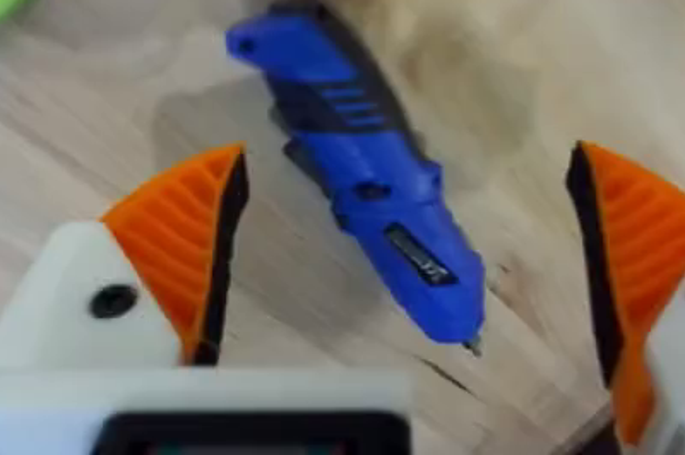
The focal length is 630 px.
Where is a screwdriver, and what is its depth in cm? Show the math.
Location: (358, 200)
Endpoints: (331, 203), (417, 148)
Span in the image = √((417 - 331)² + (203 - 148)²) = 102 px
Actual span ≈ 4.7 cm
Depth = focal length · actual span / span in the image = 630 · 4.7 / 102 = 29.0 cm
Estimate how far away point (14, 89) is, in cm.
25.7
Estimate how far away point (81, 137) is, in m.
0.27
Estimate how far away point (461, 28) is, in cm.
30.7
